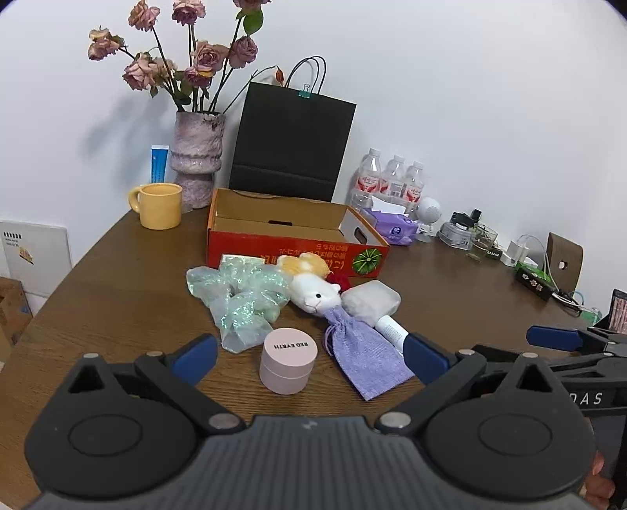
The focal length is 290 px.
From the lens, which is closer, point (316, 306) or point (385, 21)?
point (316, 306)

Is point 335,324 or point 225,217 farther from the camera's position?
point 225,217

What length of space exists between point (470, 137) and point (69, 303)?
3.626ft

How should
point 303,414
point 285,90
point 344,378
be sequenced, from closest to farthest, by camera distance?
point 303,414 → point 344,378 → point 285,90

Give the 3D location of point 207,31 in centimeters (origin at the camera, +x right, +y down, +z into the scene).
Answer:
(-27.4, -61.4, 55.6)

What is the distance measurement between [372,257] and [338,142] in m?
0.300

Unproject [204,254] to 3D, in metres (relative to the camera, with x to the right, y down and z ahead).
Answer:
(-0.195, -0.017, 0.512)

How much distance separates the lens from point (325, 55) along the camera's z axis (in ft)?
2.102

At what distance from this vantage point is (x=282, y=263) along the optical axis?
43.9cm

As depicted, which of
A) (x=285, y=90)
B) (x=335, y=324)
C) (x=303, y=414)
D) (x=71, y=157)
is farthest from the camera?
(x=71, y=157)

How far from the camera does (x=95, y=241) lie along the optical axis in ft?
2.591

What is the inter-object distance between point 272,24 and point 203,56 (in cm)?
29.2

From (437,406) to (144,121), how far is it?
883 millimetres

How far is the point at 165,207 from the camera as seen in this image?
21.29 inches

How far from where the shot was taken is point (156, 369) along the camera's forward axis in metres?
0.077

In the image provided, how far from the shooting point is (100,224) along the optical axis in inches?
30.17

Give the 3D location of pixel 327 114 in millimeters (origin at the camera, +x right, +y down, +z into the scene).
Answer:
(38, -347, 619)

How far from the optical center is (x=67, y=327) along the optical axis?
0.274m

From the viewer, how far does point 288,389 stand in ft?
0.950

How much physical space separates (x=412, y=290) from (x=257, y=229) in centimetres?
36.2

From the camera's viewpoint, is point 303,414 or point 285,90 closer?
point 303,414

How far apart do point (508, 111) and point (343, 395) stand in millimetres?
1054

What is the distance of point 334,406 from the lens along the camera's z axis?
0.294 m
